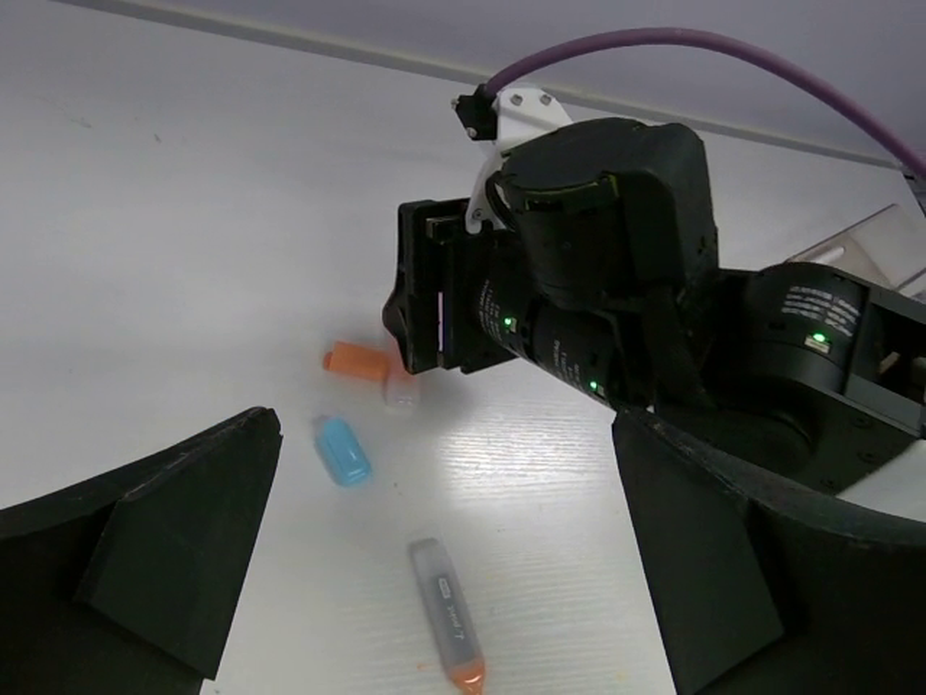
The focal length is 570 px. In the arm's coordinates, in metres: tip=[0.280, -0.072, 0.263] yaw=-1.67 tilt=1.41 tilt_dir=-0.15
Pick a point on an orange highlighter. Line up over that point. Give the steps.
Orange highlighter: pixel (444, 607)
Where the gripper would land: (345, 565)
Error right in the picture ≈ 0.065 m
Error up in the picture ≈ -0.024 m
Picture right, in the arm's axes = (cos(yaw), sin(yaw)) = (cos(-1.67), sin(-1.67)) = (-0.099, -0.995)
Picture up, in the arm's axes = (-sin(yaw), cos(yaw)) = (0.995, -0.099)
Move = error right · picture right + error up · picture up = 0.065 · (-0.099, -0.995) + (-0.024) · (0.995, -0.099) = (-0.030, -0.062) m
New position = tip + move = (0.280, -0.072) + (-0.030, -0.062) = (0.250, -0.134) m
Length of the move = √((-0.030)² + (-0.062)²) = 0.069 m
Lined up before the move (within 0.02 m)? 0.069 ≥ 0.02, so no
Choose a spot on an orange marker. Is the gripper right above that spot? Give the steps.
Orange marker: pixel (355, 361)
Where the gripper would land: (345, 565)
Error right in the picture ≈ -0.007 m
Error up in the picture ≈ 0.134 m
Picture right, in the arm's axes = (cos(yaw), sin(yaw)) = (cos(-1.67), sin(-1.67)) = (-0.099, -0.995)
Picture up, in the arm's axes = (-sin(yaw), cos(yaw)) = (0.995, -0.099)
Move = error right · picture right + error up · picture up = -0.007 · (-0.099, -0.995) + 0.134 · (0.995, -0.099) = (0.134, -0.006) m
New position = tip + move = (0.280, -0.072) + (0.134, -0.006) = (0.414, -0.078) m
Length of the move = √(0.134² + (-0.006)²) = 0.134 m
Lined up (within 0.02 m)? 0.134 ≥ 0.02, so no
